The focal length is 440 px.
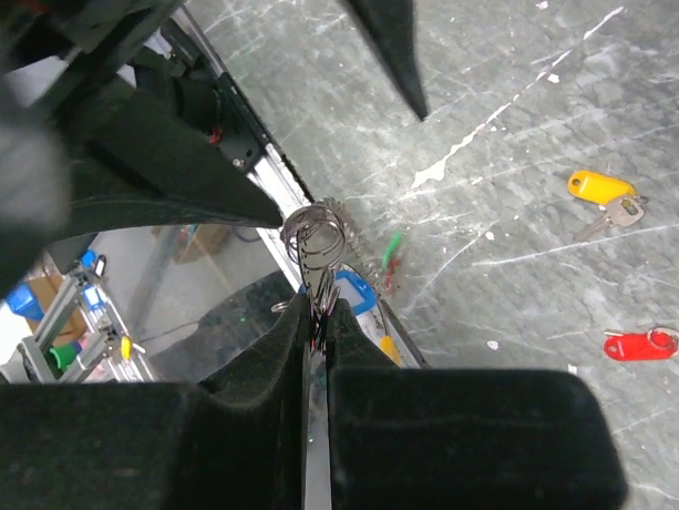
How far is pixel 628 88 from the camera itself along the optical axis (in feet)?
1.083

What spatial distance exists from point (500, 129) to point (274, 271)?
31.7cm

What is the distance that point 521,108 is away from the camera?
373 millimetres

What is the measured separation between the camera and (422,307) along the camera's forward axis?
1.502 ft

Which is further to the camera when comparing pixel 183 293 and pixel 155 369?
pixel 155 369

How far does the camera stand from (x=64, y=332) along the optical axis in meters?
0.921

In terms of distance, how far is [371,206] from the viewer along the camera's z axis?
1.536ft

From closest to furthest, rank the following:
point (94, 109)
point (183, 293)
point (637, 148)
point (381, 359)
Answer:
1. point (381, 359)
2. point (94, 109)
3. point (637, 148)
4. point (183, 293)

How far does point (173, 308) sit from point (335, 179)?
377 mm

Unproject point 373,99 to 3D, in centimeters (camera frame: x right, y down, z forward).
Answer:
(3.5, -15.9, 44.4)

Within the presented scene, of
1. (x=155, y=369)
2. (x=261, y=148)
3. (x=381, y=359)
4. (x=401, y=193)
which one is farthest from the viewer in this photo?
(x=155, y=369)

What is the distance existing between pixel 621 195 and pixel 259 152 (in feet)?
1.242

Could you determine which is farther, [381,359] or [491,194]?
[491,194]

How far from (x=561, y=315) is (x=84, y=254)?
2.582 ft

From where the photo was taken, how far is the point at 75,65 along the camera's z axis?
0.345 ft

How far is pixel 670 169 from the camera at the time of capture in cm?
32.5

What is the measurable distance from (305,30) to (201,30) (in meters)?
0.167

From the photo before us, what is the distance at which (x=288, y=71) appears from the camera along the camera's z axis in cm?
49.3

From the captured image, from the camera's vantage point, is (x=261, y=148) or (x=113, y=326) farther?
(x=113, y=326)

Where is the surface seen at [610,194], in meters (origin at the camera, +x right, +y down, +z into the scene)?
(0.219, -0.049, 0.346)

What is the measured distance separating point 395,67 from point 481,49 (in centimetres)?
30.6

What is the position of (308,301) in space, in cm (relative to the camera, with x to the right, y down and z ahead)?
(-1.0, 1.4, 13.7)

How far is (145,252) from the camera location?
2.330ft
